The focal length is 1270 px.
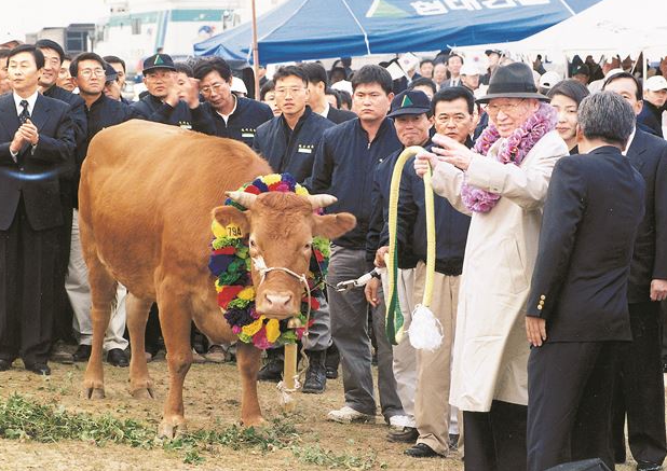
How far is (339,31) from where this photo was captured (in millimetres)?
21906

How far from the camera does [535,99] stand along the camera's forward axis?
21.4ft

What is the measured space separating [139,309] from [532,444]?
183 inches

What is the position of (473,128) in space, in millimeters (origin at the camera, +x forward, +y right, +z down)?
(8412, 926, -708)

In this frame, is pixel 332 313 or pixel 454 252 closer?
pixel 454 252

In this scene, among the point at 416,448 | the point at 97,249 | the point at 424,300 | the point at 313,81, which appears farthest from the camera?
the point at 313,81

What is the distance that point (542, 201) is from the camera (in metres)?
6.29

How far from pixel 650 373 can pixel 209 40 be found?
1809cm

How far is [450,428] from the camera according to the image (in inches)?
332

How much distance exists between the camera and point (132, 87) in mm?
42955

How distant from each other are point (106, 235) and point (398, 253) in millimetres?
2674

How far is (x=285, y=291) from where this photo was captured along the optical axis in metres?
7.58

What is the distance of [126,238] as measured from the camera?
9.38 metres

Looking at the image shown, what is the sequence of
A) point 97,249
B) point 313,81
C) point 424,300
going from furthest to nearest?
point 313,81 > point 97,249 > point 424,300

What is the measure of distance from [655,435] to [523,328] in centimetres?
175

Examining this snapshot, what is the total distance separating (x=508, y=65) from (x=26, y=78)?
202 inches

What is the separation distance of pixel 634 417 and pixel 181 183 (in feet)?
11.1

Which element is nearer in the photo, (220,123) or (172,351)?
(172,351)

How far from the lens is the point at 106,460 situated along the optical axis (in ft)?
24.2

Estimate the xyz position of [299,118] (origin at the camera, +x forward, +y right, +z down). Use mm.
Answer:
(10102, -270, -935)

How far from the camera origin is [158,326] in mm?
11613

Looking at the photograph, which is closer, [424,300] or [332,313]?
[424,300]

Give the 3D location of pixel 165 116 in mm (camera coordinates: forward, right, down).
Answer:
(11348, -1498, -1060)
